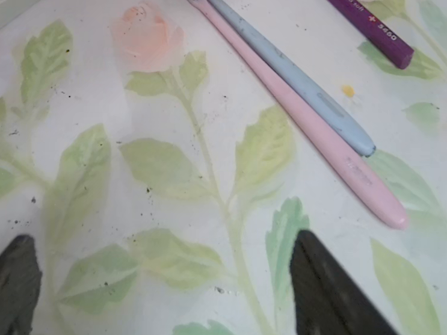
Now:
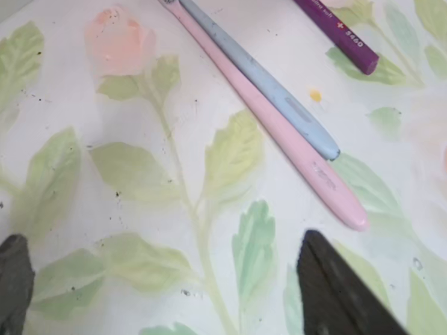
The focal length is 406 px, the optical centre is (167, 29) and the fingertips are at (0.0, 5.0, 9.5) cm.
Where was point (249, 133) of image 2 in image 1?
[280, 129]
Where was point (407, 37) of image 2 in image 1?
[443, 30]
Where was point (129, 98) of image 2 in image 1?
[157, 94]
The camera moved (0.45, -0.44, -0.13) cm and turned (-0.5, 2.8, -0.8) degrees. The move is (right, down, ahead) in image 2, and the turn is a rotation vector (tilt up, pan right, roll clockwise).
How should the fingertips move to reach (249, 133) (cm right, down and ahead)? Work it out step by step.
Same point in image 1: (280, 129)
Lens distortion: small
With the camera's turn undone = (280, 129) rotated by (0.5, -2.8, 0.8) degrees = (257, 125)
Disparity in x = 257 - 249 = 8 px, too small to triangulate
Depth ≈ 24.0 cm
Right of the camera ≈ 4.9 cm
Down from the camera ≈ 5.7 cm
Offset = (right, down, depth) - fingertips = (4.9, 5.7, 24.0) - (0.0, 5.0, 9.5) = (4.9, 0.7, 14.5) cm
Between the fingers? no
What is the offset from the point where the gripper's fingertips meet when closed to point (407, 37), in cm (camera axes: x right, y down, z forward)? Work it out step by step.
Same point in image 1: (443, 30)
Lens distortion: small
With the camera's turn undone = (443, 30) rotated by (0.5, -2.8, 0.8) degrees = (415, 30)
Disparity in x = 415 - 407 = 8 px, too small to triangulate
Depth ≈ 29.5 cm
Right of the camera = (x - centre x) * depth / focal length = (407 - 167) * 29.5 / 406 = 17.4 cm
Down from the camera = (y - centre y) * depth / focal length = (37 - 29) * 29.5 / 406 = 0.6 cm
Offset = (right, down, depth) - fingertips = (17.4, 0.6, 29.5) - (0.0, 5.0, 9.5) = (17.4, -4.4, 20.0) cm
Between the fingers? no
